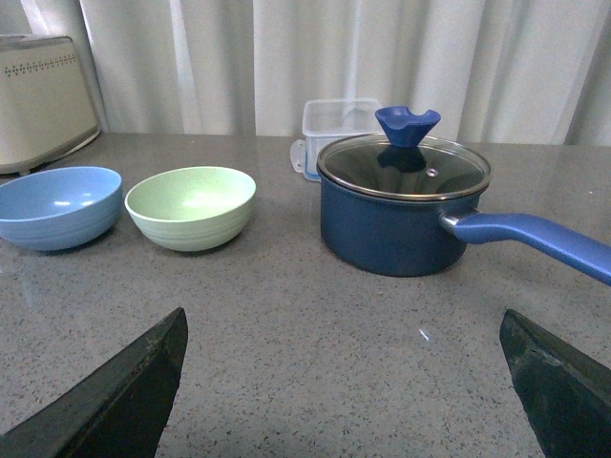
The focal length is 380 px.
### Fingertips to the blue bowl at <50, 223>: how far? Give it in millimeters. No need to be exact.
356 mm.

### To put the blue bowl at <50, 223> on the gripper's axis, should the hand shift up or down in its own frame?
Down.

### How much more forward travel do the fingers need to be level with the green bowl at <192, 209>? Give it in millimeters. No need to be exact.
328 mm.

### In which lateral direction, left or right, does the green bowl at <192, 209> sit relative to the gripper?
Left.

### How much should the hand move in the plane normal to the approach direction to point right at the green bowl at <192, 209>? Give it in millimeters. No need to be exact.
144 mm to the left / 131 mm down.

